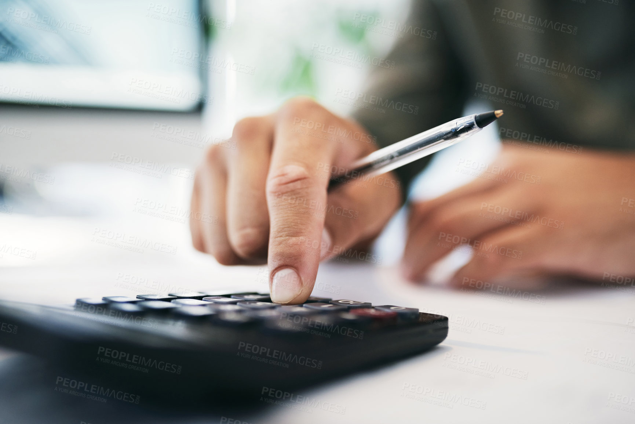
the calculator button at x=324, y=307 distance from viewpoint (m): 0.172
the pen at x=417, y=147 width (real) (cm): 0.9
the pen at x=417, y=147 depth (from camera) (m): 0.200
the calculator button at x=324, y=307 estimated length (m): 0.016
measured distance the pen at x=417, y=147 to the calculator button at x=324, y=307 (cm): 7.9
